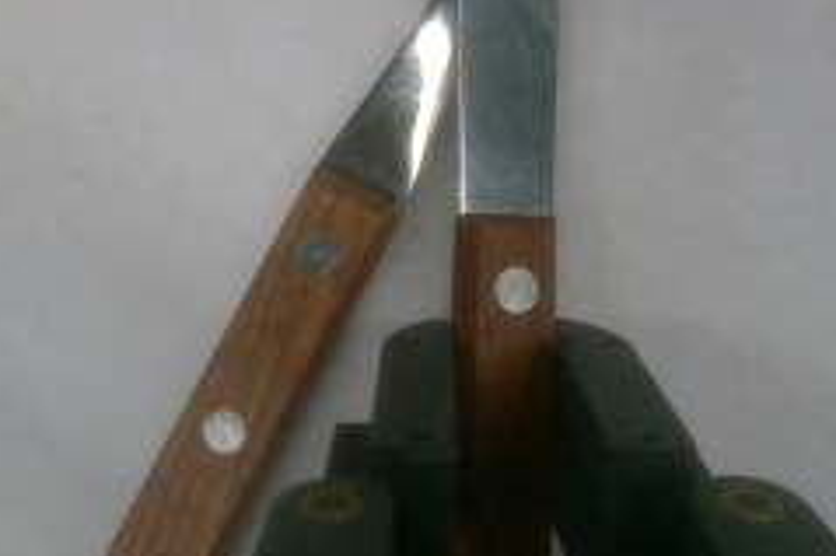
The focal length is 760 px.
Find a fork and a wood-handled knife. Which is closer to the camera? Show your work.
Fork: at (505, 284), depth ≈ 8.2 cm
Wood-handled knife: at (257, 382), depth ≈ 10.3 cm
Comparison: 8.2 < 10.3
Closer to the camera: fork
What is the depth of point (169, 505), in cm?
10.4
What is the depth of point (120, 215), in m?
0.116
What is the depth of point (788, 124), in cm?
11.2
